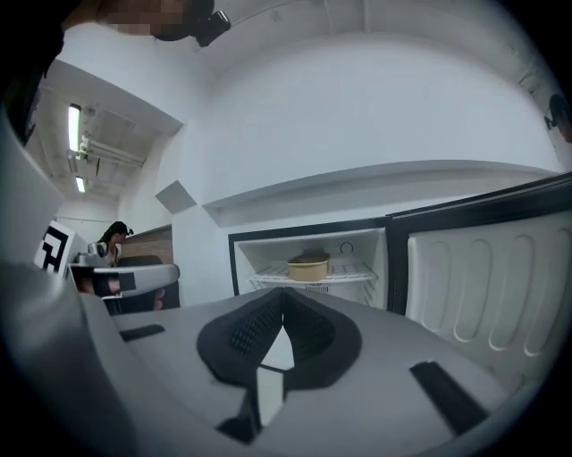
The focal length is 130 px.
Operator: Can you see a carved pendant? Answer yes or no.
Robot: no
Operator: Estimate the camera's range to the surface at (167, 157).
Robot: 76.3 centimetres
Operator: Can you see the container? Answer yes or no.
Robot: yes
